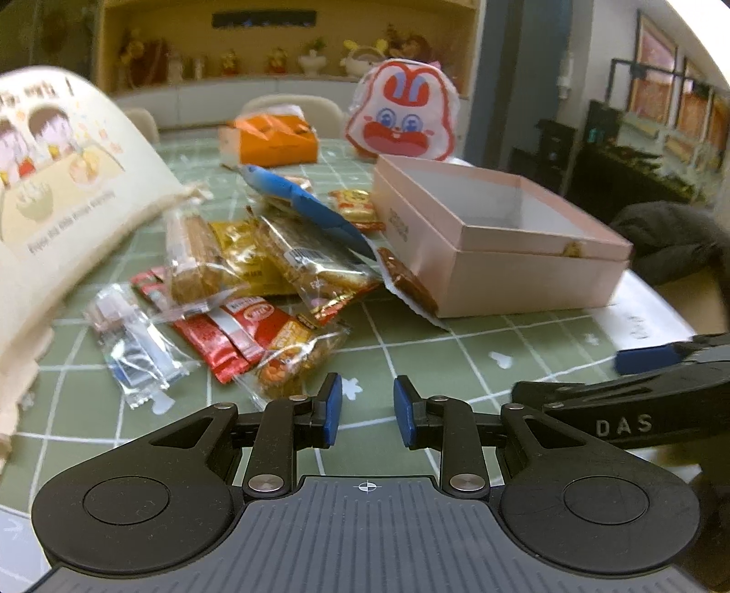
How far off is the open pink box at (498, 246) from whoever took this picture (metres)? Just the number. 0.21
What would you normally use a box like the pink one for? Holding or storing things
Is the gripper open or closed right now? The gripper is open, with a gap between its fingers.
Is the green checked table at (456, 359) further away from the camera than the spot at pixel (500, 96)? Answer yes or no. no
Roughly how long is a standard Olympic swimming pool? A standard Olympic swimming pool is 50 metres long.
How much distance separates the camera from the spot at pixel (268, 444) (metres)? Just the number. 0.07
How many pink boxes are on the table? Just one
